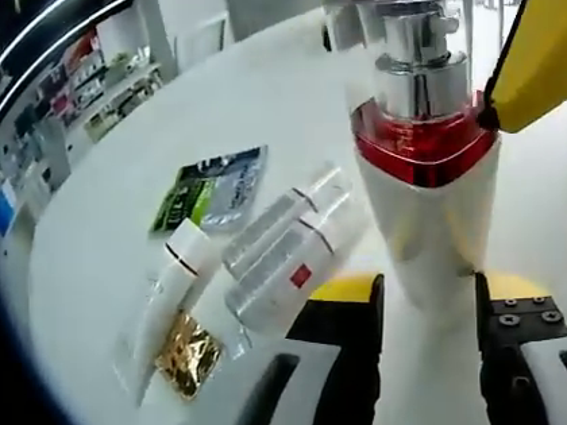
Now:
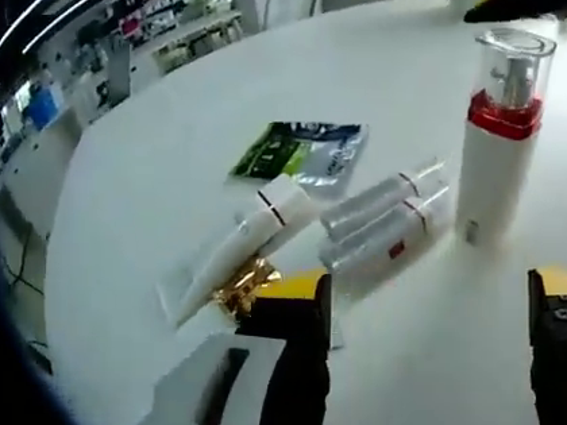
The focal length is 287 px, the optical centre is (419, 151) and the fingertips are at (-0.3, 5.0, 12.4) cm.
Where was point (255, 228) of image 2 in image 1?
[169, 285]
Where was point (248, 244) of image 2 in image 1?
[168, 303]
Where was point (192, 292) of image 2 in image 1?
[137, 362]
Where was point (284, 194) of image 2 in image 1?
[186, 242]
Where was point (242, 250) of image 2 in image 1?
[165, 310]
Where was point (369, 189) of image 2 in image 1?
[262, 215]
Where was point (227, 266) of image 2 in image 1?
[157, 330]
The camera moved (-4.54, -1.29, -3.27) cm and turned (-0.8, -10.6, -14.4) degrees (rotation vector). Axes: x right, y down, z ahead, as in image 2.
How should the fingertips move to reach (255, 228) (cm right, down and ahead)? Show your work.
In image 1: (169, 285)
Lens distortion: too large to triangulate
Estimated depth ≈ 20.9 cm
Right of the camera ≈ -14.0 cm
Down from the camera ≈ 6.6 cm
Offset = (right, down, depth) - fingertips = (-14.0, 6.6, 20.9) - (-0.3, 5.0, 12.4) = (-13.7, 1.6, 8.5) cm
Would the fingertips close on that exact spot? no
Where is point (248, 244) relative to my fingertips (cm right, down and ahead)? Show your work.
In image 1: (168, 303)
Lens distortion: too large to triangulate
Estimated depth ≈ 20.2 cm
Right of the camera ≈ -14.5 cm
Down from the camera ≈ 7.9 cm
Offset = (right, down, depth) - fingertips = (-14.5, 7.9, 20.2) - (-0.3, 5.0, 12.4) = (-14.2, 2.9, 7.8) cm
Would the fingertips close on that exact spot? no
